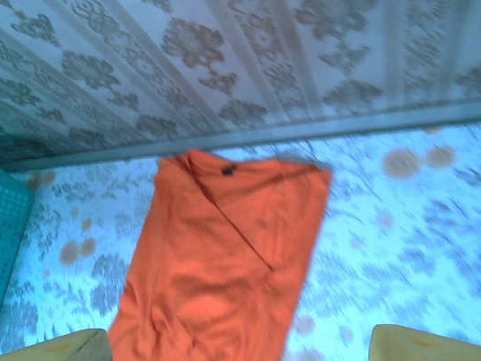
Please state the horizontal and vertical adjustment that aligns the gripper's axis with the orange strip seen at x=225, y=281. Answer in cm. It's 1.2 cm left and 18.8 cm down.
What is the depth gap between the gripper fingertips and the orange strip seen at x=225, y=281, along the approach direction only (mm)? That'd be 279 mm.
